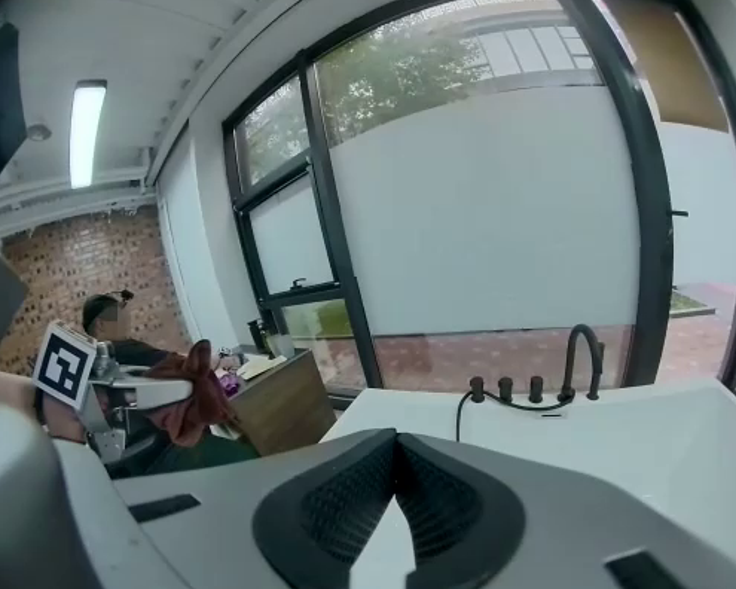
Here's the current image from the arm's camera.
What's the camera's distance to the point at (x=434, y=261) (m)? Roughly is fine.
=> 1.14 m
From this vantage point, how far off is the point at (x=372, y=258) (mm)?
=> 1317 mm
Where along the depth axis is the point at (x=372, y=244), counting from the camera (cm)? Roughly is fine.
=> 129 cm
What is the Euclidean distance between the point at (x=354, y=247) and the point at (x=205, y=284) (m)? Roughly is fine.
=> 1.35 m
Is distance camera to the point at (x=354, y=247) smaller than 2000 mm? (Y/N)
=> Y
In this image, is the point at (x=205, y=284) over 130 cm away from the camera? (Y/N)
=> Y
